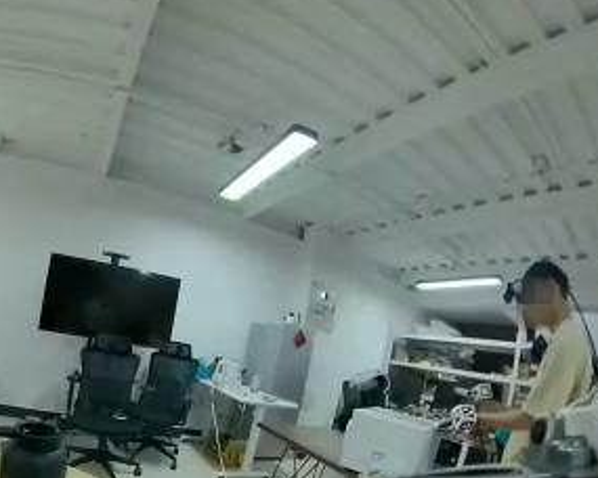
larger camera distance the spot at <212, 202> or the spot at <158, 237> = The spot at <212, 202>.
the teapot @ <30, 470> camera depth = 29 centimetres.
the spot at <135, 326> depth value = 246 centimetres.
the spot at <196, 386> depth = 311 centimetres.
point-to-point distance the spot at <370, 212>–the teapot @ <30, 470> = 401 centimetres.
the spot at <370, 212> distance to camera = 405 centimetres.
